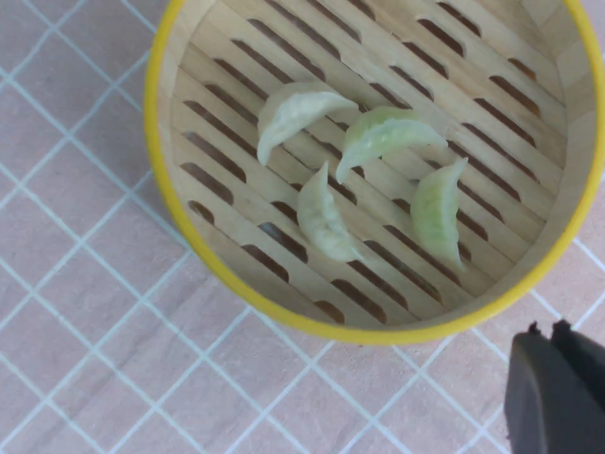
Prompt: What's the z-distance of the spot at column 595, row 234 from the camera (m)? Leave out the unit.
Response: 0.329

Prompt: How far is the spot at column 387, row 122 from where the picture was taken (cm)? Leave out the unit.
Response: 29.1

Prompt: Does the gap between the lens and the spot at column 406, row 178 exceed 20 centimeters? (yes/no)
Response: yes

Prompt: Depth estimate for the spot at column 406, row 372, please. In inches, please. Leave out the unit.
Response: 12.9

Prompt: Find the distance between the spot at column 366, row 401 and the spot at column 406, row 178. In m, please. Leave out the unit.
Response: 0.130

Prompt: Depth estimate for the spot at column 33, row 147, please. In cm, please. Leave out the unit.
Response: 34.5

